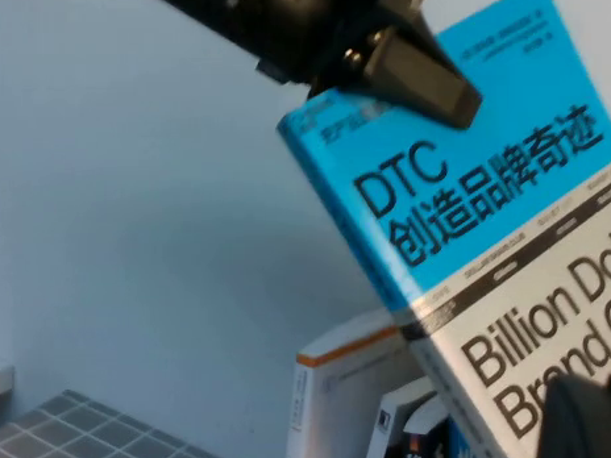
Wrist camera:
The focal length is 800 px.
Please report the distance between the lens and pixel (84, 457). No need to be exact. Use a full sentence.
From the viewpoint of this photo, pixel (84, 457) is 32 inches away.
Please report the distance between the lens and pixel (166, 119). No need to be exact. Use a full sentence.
From the viewpoint of this photo, pixel (166, 119) is 31 inches away.
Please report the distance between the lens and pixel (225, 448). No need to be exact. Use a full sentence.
From the viewpoint of this photo, pixel (225, 448) is 34 inches away.
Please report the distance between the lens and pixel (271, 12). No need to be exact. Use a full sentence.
From the viewpoint of this photo, pixel (271, 12) is 13 inches away.
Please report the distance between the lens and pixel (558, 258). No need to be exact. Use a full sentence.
From the viewpoint of this photo, pixel (558, 258) is 15 inches away.
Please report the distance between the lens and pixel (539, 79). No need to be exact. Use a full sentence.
From the viewpoint of this photo, pixel (539, 79) is 16 inches away.
